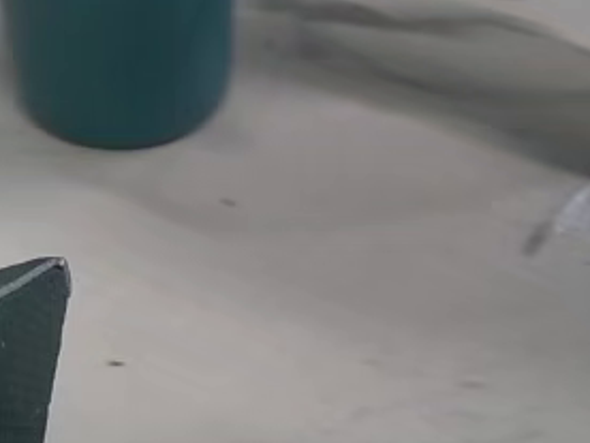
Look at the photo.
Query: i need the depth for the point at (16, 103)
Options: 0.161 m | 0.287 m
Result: 0.287 m
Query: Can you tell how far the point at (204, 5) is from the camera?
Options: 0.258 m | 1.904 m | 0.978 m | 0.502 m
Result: 0.258 m
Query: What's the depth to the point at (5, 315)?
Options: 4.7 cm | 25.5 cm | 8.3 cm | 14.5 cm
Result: 8.3 cm
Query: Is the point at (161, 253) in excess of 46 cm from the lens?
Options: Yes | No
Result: No
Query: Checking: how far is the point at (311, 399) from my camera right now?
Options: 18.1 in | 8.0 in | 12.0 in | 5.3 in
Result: 8.0 in
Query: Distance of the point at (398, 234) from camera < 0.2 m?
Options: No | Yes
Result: No
